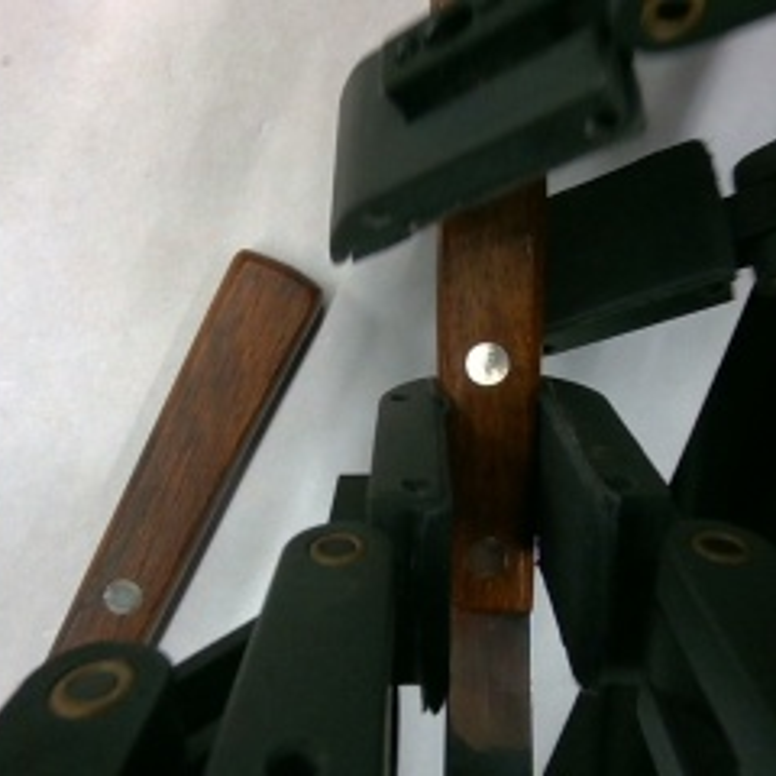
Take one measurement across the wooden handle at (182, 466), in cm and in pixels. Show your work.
True size ≈ 1.6 cm
Endpoints: (147, 449), (231, 491)
Size in the image = √((231 - 147)² + (491 - 449)²) = 94 px
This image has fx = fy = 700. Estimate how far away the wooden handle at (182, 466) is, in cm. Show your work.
Depth = focal length × true size / size in the image = 700 × 1.6 / 94 = 11.9 cm
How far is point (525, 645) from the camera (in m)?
0.092
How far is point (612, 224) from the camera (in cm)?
10.6
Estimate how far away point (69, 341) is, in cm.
12.0
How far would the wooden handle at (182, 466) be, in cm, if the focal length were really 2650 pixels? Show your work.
Depth = focal length × true size / size in the image = 2650 × 1.6 / 94 = 45.1 cm
